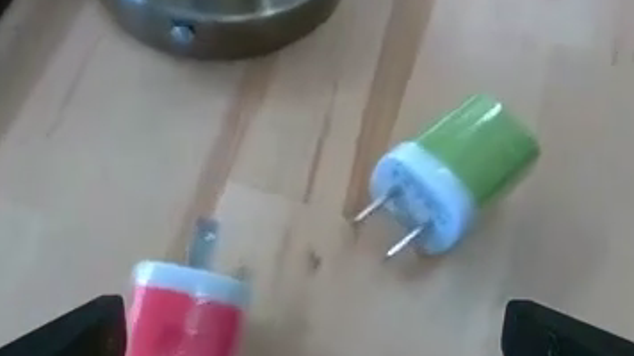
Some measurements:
Prompt: Depth order question: does the spot at (478,173) come after the spot at (95,52) going away from the camera?
[A] No [B] Yes
Response: A

Prompt: The spot at (20,196) is how far from the camera?
[A] 170 mm [B] 272 mm
Response: A

Prompt: How far off is the spot at (551,214) from whoever took this picture?
[A] 763 mm [B] 1557 mm [C] 374 mm [D] 183 mm
Response: D

Prompt: What's the depth of the spot at (2,48) in this frame?
[A] 888 mm [B] 91 mm [C] 194 mm [D] 415 mm
Response: C

Prompt: Is the spot at (633,127) less than 490 mm out from the lens?
[A] No [B] Yes
Response: B

Prompt: Estimate the true distance between the spot at (456,0) and the spot at (95,52).
[A] 232 mm [B] 414 mm [C] 130 mm
Response: C

